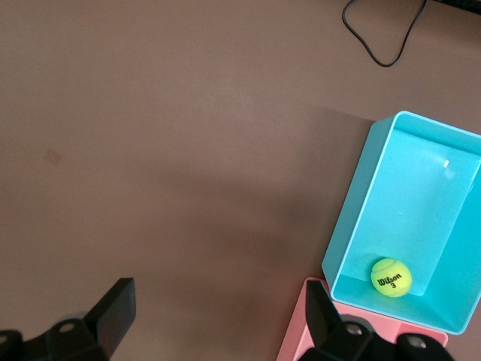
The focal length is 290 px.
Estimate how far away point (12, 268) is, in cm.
57.8
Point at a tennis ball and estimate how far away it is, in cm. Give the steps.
Location: (391, 277)
Edge pixels: (385, 295), (397, 261)
Size in the image = √((397 - 385)² + (295 - 261)²) = 36 px
Actual size ≈ 6.7 cm
Depth = focal length · actual size / size in the image = 290 · 6.7 / 36 = 54.0 cm
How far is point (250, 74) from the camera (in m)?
0.52
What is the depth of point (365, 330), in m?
0.10
